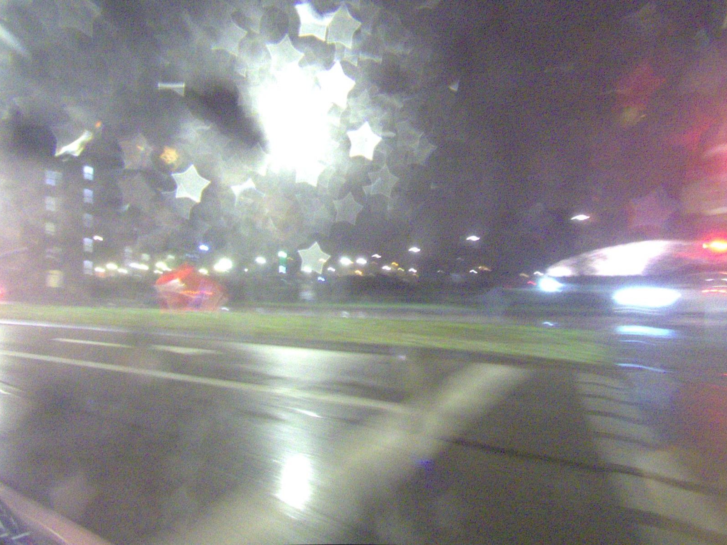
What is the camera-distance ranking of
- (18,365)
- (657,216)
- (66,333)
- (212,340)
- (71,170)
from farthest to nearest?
1. (71,170)
2. (657,216)
3. (66,333)
4. (212,340)
5. (18,365)

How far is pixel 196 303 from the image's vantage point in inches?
1088

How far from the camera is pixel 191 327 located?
38.8ft

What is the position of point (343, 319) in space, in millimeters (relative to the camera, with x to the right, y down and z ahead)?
(-632, 1424, 13987)

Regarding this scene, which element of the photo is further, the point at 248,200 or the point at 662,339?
the point at 248,200

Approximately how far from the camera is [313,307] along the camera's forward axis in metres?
27.5

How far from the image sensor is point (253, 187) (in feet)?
95.2

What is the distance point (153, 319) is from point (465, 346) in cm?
1137

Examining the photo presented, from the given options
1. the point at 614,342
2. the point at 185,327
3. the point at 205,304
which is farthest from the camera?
the point at 205,304

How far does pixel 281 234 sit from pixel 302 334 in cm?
1990

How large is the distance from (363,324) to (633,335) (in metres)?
6.48

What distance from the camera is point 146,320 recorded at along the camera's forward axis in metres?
14.7

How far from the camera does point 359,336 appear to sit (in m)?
9.91

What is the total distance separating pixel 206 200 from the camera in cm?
2935

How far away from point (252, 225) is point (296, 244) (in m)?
3.58

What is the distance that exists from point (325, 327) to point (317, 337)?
259 cm

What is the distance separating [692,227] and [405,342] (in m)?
70.4

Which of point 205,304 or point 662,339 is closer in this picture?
point 662,339

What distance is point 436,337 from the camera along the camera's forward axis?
9834 millimetres

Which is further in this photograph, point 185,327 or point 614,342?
point 185,327

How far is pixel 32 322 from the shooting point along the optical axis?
14587 millimetres

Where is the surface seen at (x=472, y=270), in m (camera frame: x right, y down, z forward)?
(14.68, -0.22, 62.11)

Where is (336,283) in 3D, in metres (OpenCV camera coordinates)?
(-4.15, 1.55, 69.83)
